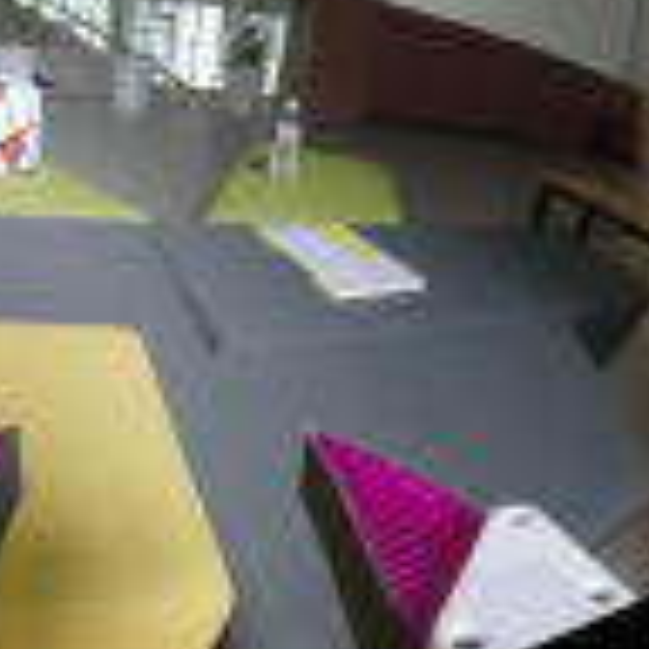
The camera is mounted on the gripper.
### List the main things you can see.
There is a clear bottle, a flat white and yellow item, grey, green and yellow surfaces, a brown bench-like piece with dark legs, a plant in a pot and magenta-lined gripper fingers.

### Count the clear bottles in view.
One

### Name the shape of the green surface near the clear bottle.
Roughly a trapezoid

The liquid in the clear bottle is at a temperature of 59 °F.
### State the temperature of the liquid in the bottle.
The liquid in the bottle is at 59 °F.

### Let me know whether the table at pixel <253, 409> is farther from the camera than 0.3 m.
Yes.

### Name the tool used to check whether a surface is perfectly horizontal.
A spirit level

